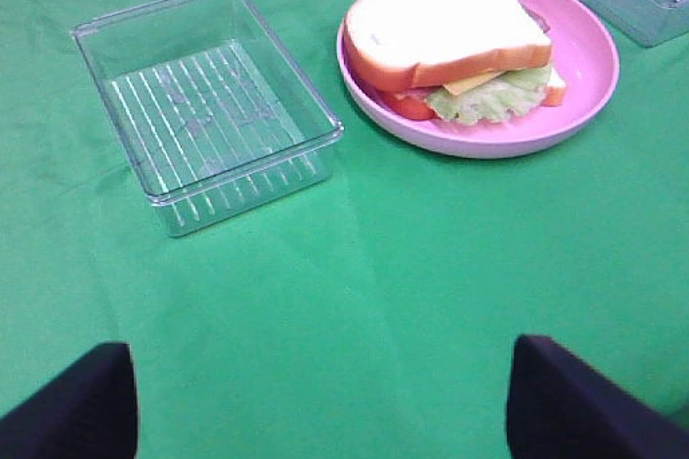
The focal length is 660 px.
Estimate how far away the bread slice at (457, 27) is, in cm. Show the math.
Physical span ≈ 13.3 cm
Endpoints: (346, 48), (528, 14)
Span in the image = √((528 − 346)² + (48 − 14)²) = 185 px
Distance from the camera = focal length × physical span ÷ span in the image = 660 × 13.3 ÷ 185 = 47.4 cm
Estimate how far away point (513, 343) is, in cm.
38.6
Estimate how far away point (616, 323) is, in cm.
39.4
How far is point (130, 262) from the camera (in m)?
0.420
